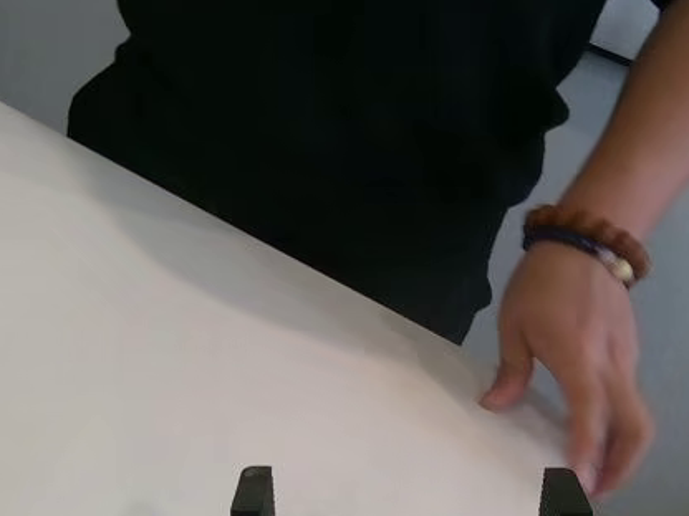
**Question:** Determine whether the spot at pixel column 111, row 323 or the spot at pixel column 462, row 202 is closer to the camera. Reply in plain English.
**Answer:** It looks like the spot at pixel column 111, row 323 is nearer.

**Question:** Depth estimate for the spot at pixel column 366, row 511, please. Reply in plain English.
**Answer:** Around 11 inches.

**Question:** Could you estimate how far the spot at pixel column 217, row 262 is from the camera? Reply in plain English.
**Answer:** About 17 inches.

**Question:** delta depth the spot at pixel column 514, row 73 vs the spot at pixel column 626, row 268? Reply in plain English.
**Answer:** I'd say 3 inches.

